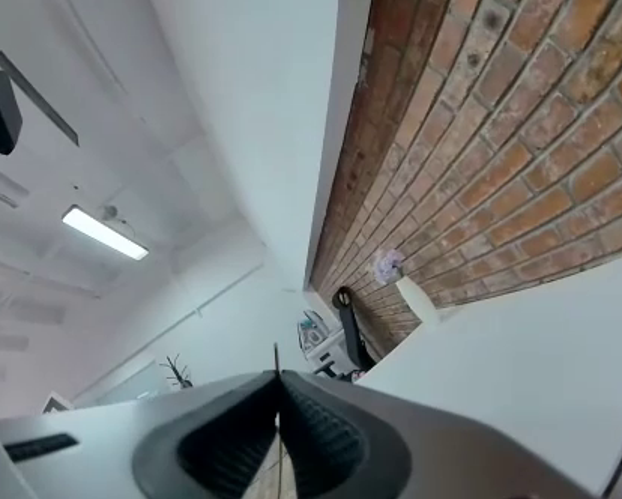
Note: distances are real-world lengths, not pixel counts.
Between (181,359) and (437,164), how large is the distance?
3.717 meters

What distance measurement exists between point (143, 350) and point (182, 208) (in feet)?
7.791

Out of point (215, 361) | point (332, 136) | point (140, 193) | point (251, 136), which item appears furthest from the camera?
point (215, 361)

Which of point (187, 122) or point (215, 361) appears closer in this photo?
point (187, 122)

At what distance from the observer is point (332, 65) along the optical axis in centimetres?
45.0

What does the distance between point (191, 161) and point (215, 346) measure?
8.393 ft

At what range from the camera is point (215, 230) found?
142.68 inches

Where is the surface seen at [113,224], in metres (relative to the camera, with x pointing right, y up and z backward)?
(-2.357, 0.330, -2.119)

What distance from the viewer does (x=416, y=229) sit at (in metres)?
0.793

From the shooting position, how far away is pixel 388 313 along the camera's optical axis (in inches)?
57.33

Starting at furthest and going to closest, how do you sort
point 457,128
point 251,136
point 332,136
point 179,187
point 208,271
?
1. point 208,271
2. point 179,187
3. point 251,136
4. point 332,136
5. point 457,128

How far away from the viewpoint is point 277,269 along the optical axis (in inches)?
136.79

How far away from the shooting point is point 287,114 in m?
0.737

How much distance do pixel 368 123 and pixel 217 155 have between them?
2186mm

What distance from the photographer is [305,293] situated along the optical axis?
3.309 m

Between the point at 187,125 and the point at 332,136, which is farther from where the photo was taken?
the point at 187,125

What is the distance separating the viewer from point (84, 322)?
9.108 ft

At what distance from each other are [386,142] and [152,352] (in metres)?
3.954

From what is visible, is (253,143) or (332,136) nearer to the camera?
(332,136)

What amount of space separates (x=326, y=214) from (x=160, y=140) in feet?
6.197

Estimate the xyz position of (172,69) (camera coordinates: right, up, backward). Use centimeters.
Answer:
(-110.0, 153.7, -140.2)

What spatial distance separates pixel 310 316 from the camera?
269.2 centimetres

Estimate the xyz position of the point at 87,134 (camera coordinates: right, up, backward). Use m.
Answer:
(-1.899, 1.055, -1.303)
